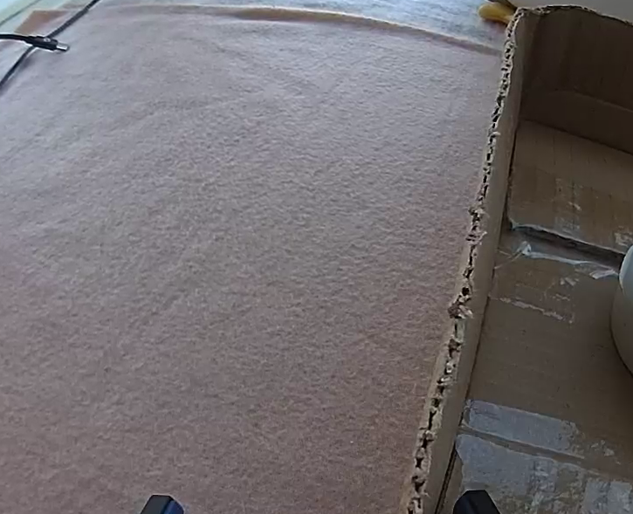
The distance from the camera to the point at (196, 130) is 9.2 inches.
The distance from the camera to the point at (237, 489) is 5.0 inches.
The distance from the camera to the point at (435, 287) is 6.7 inches.
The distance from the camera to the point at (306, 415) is 5.5 inches.
